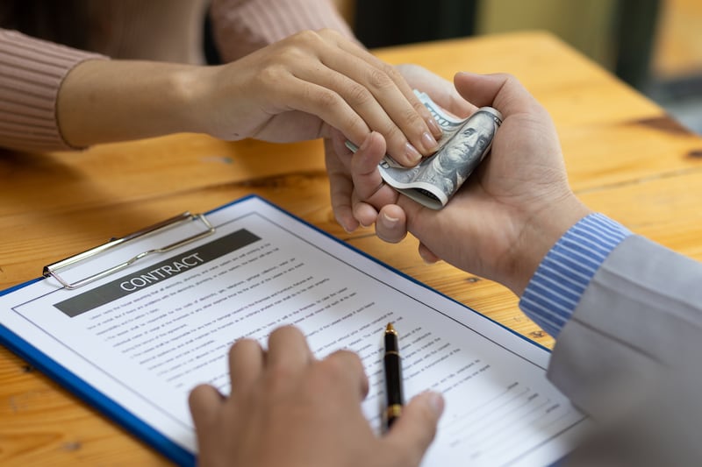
Could you estimate how far the blue striped shirt cuff at pixel (569, 271) is from the camera? (Unit: centimeters) Answer: 65.0 cm
which one is more distant the hundred dollar bill at pixel (447, 158) or the black pen at pixel (392, 376) Answer: The hundred dollar bill
the metal clip of clipboard at pixel (122, 240) further than 42 cm from cam
Yes or no? Answer: Yes
I want to know how far the hundred dollar bill at pixel (447, 158) is from the black pen at pixel (392, 376). (Unit: centimeters) Answer: 16.3 cm
